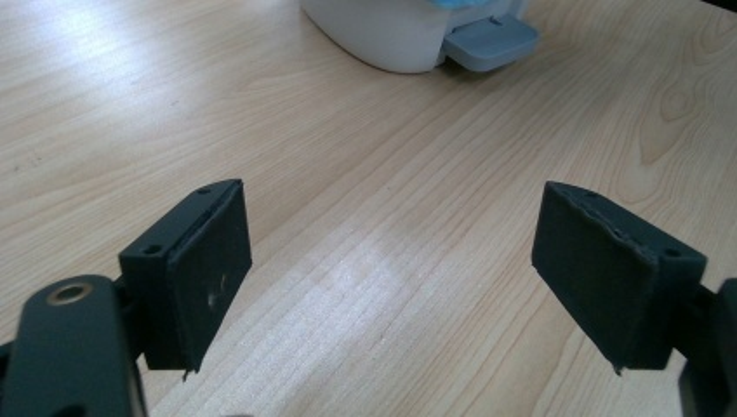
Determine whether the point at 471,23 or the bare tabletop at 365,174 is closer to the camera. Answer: The bare tabletop at 365,174 is nearer.
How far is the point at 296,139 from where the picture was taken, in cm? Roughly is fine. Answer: Estimated at 24 centimetres.
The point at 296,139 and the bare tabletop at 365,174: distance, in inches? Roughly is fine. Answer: ~2 inches
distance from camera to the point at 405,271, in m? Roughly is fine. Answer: 0.19 metres, roughly.
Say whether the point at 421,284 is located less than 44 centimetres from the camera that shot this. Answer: Yes
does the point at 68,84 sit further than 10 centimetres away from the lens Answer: Yes
